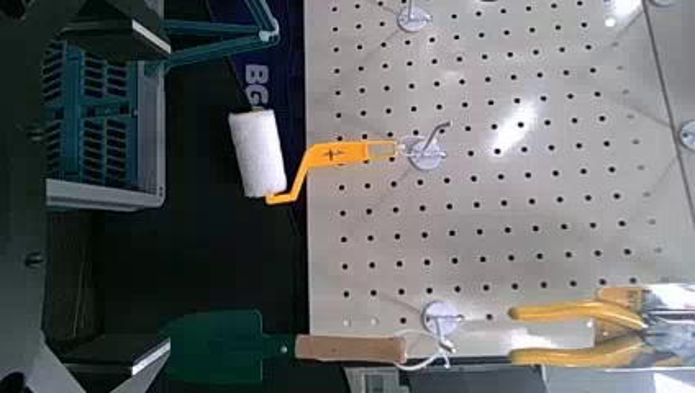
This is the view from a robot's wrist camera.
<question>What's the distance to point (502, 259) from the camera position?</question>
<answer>It's about 36.6 centimetres away.</answer>
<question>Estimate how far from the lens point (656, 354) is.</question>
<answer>The camera is 27.2 centimetres from point (656, 354).</answer>
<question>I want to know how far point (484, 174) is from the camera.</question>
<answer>Looks like 38.4 centimetres.</answer>
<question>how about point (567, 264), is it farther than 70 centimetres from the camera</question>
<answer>no</answer>
